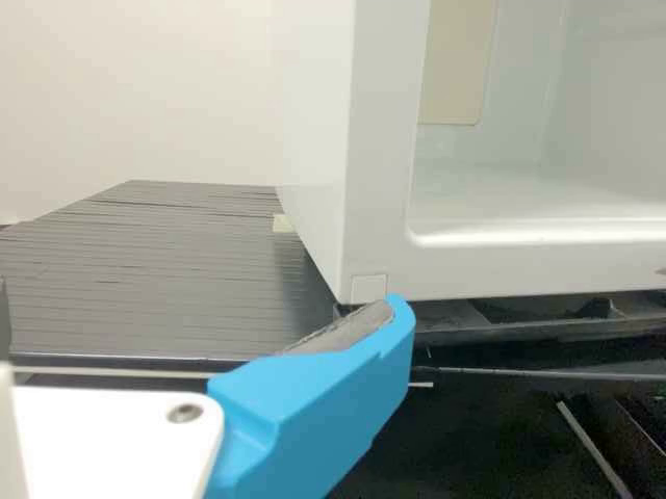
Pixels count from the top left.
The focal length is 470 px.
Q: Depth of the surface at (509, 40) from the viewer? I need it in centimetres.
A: 44 centimetres.
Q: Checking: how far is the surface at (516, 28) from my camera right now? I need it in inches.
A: 17 inches.
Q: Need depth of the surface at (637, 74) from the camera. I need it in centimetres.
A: 36 centimetres.
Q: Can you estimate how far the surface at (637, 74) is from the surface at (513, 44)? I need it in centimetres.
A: 12 centimetres.
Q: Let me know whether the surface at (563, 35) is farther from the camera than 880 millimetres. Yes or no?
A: No.
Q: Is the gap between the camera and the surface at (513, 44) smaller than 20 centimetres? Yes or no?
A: No.
